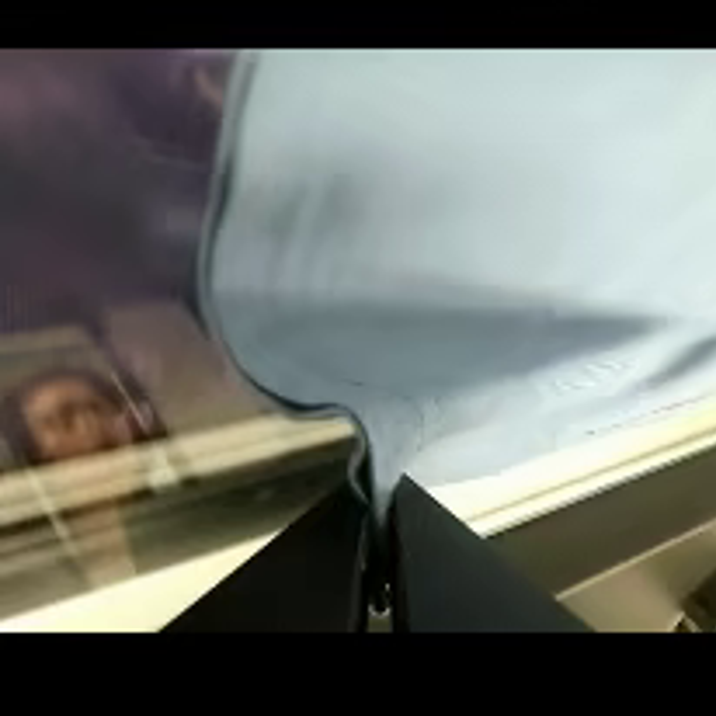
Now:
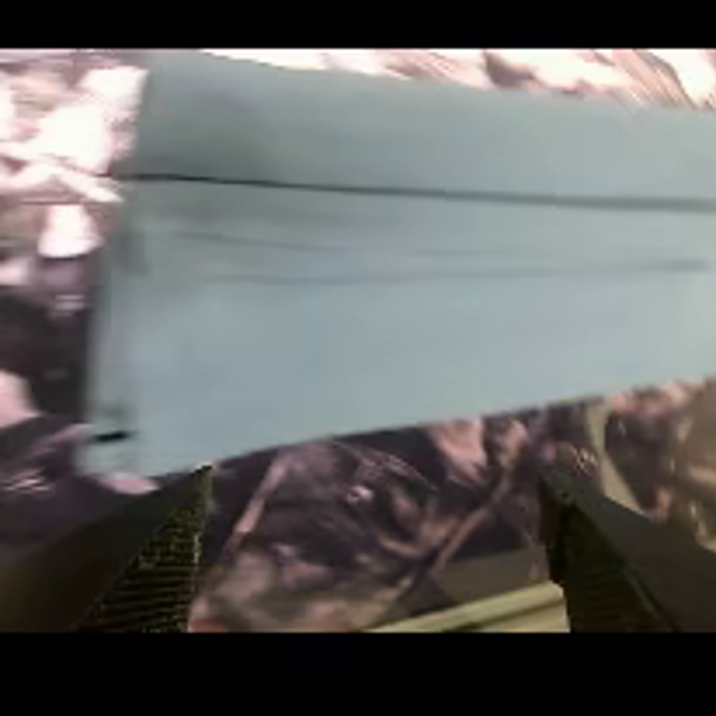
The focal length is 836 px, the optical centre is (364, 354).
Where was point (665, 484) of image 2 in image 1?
out of view
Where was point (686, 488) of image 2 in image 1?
out of view
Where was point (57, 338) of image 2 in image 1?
out of view
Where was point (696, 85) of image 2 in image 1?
out of view
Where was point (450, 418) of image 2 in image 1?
out of view
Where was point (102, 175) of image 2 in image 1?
out of view
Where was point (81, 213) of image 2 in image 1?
out of view
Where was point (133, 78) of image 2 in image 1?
out of view
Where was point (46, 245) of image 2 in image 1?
out of view
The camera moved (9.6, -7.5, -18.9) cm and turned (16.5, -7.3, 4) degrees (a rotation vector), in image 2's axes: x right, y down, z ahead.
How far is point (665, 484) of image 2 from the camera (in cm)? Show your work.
Same point in image 1: out of view, so can't triangulate
Estimated depth ≈ 55.7 cm
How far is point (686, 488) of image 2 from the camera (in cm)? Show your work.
Same point in image 1: out of view, so can't triangulate
Estimated depth ≈ 57.1 cm
